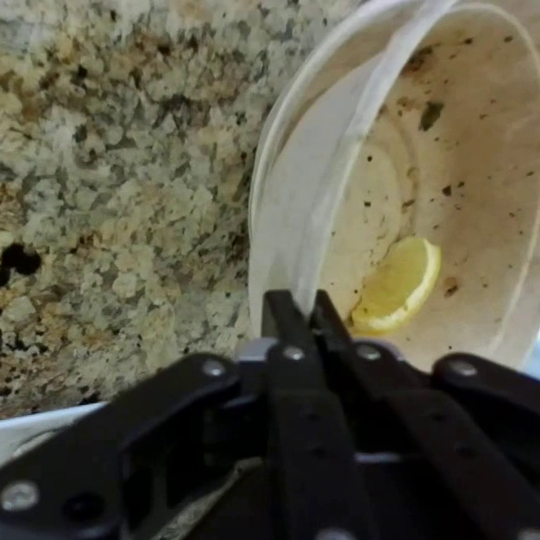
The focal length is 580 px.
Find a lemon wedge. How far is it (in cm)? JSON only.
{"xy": [399, 284], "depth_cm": 27.7}
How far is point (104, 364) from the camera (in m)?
0.38
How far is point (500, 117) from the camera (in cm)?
26.5
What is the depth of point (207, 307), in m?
0.40
